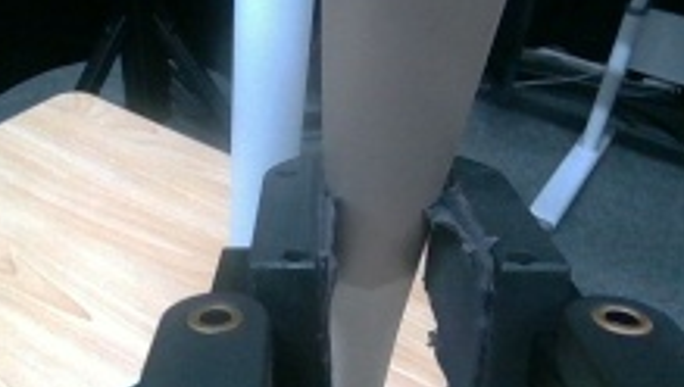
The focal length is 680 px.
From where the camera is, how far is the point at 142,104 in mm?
1645

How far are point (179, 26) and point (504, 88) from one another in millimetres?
938

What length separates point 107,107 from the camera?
625 millimetres

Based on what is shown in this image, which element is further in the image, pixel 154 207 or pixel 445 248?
pixel 154 207

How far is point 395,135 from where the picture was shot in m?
0.08

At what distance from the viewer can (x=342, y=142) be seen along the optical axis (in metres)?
0.09

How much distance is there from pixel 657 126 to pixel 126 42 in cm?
140.1

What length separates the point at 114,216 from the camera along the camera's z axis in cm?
50.4

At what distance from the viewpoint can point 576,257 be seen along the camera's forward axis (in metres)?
1.44

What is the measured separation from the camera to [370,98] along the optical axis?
81 millimetres

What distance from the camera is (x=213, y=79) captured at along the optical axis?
170.1 cm

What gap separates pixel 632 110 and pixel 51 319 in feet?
5.99

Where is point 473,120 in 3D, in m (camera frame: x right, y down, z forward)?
(0.353, -0.200, 1.857)

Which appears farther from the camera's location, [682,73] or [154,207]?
[682,73]

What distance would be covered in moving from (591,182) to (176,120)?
1.03 metres

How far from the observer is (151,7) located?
1.52 meters

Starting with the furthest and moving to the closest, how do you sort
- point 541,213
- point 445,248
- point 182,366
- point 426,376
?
1. point 541,213
2. point 426,376
3. point 445,248
4. point 182,366

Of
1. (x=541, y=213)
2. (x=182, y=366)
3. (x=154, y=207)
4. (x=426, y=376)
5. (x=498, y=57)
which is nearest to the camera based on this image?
(x=182, y=366)

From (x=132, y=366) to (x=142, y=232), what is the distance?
0.12 metres

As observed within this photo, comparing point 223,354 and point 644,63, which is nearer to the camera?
point 223,354

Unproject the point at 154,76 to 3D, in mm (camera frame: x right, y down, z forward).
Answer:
(-452, -283, 1612)

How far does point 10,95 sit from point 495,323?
5.446ft

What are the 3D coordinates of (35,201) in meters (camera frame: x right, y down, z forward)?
(-0.236, 0.006, 0.512)
